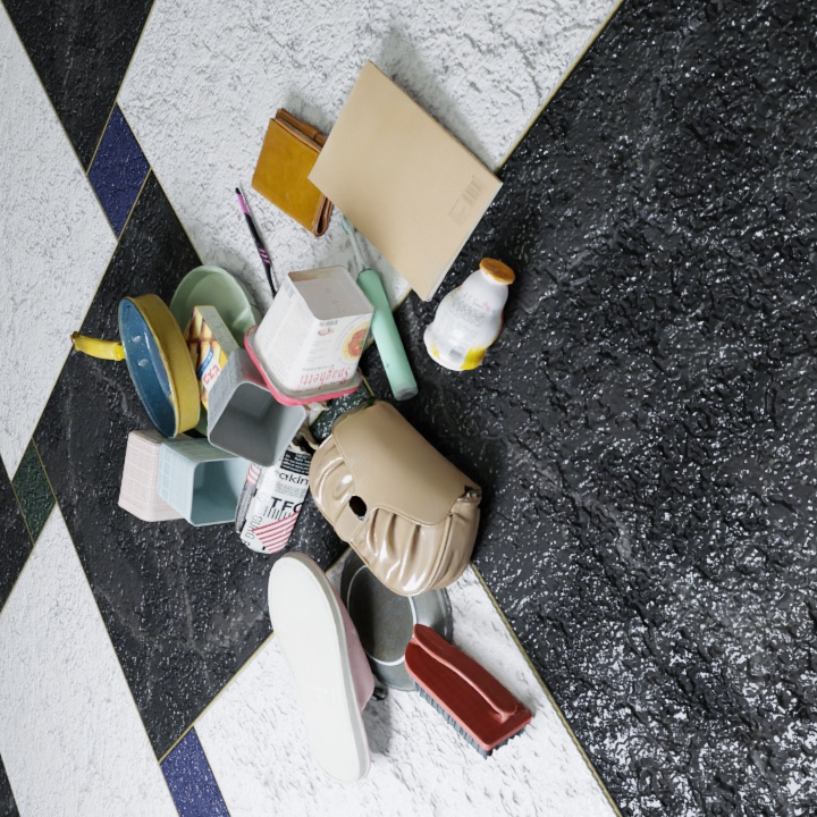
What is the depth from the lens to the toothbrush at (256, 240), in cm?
129.8
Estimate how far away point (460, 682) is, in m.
1.01
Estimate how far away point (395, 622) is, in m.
1.14
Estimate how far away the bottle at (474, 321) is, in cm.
99.2
